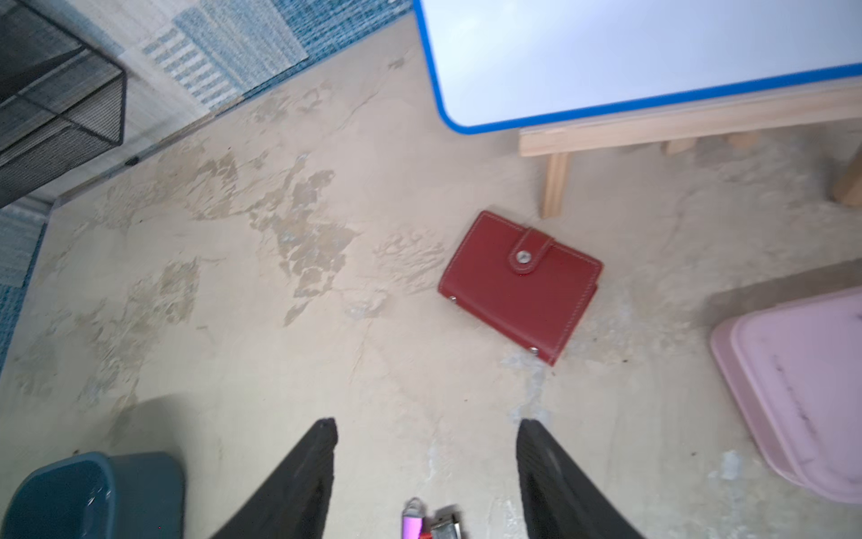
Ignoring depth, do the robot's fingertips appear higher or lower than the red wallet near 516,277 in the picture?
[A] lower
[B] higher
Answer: A
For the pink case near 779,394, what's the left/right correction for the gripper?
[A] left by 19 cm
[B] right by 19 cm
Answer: B
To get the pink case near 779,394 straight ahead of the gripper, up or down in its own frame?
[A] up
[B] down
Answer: B
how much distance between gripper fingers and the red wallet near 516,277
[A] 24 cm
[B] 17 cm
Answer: B
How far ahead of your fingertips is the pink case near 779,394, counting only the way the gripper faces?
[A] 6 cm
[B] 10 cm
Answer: A
